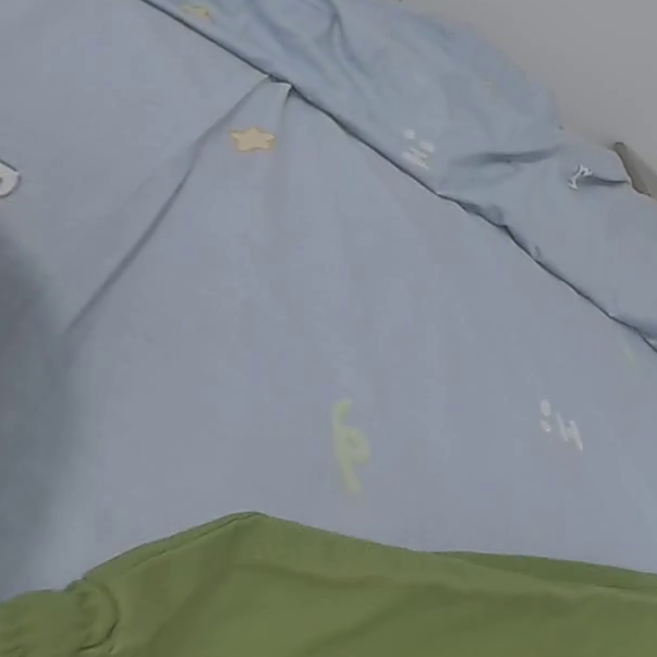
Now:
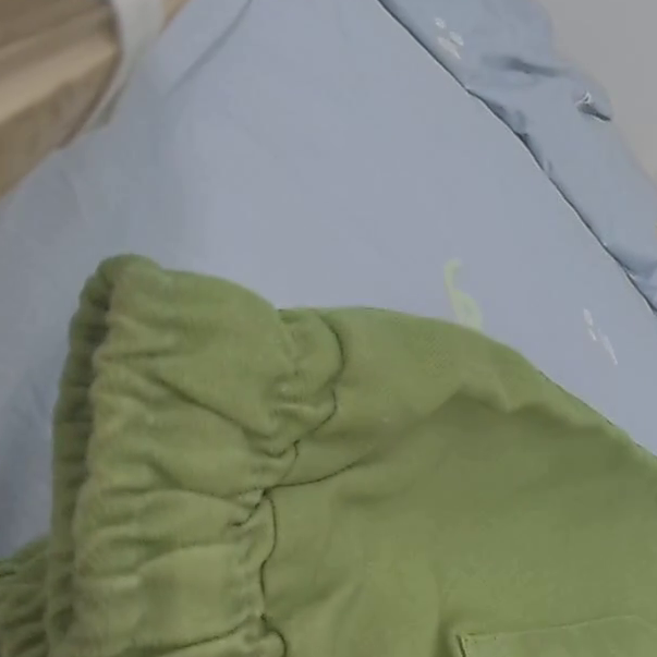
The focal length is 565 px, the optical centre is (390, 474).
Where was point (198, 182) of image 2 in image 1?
[89, 401]
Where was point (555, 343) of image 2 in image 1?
[481, 451]
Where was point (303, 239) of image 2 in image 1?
[176, 425]
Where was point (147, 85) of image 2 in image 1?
[58, 325]
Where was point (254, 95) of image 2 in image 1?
[156, 300]
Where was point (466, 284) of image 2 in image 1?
[364, 419]
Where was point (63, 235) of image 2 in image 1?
out of view
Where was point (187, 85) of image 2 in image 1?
[93, 313]
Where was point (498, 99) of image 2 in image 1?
[471, 198]
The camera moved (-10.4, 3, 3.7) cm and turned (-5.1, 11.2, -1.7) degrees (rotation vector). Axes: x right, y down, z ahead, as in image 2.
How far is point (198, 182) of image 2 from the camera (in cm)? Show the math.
Same point in image 1: (89, 401)
Lens distortion: too large to triangulate
Depth by eye ≈ 14.0 cm
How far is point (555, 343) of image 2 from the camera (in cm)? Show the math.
Same point in image 1: (481, 451)
Lens distortion: small
Without the rotation = (481, 451) rotated by (5.1, -11.2, 1.7) degrees = (371, 402)
Shift in x = 371 - 555 = -184 px
Pixels from centre = 371 - 390 = -19 px
Depth = (focal length * move right - pixels from centre * move ahead) / shift = (565 * (-10.4) - (-19) * 3.7) / (-184) = (-5876 - (-70.3)) / (-184) = -5805.7 / (-184) = 31.6 cm
